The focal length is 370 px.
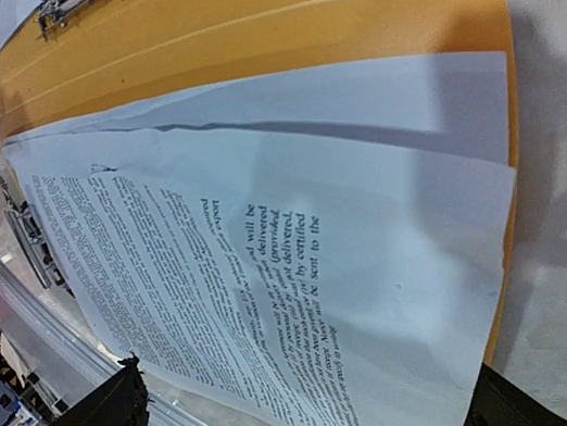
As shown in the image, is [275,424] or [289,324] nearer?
[289,324]

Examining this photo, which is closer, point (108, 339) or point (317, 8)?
point (317, 8)

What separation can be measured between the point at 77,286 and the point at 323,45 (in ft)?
0.854

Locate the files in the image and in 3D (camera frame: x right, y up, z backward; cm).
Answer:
(306,265), at (0.9, -1.9, -13.6)

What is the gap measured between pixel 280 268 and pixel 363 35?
90 millimetres

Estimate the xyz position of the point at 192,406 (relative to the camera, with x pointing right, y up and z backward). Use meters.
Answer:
(-0.081, -0.171, -0.290)

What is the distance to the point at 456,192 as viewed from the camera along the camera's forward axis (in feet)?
0.329

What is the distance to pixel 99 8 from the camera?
13.3 cm

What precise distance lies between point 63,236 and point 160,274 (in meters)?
0.096

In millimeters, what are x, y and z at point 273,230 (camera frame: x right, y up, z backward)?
(-4, -7, -136)

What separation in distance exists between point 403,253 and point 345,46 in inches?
2.67

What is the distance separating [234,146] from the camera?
0.127 m

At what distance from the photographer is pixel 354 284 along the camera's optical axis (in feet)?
0.429

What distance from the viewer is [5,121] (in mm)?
218

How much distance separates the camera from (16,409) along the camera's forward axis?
237.2cm

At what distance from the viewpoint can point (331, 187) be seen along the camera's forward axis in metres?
0.118

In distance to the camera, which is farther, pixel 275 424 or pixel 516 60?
pixel 275 424

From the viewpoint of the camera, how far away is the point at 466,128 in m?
0.093
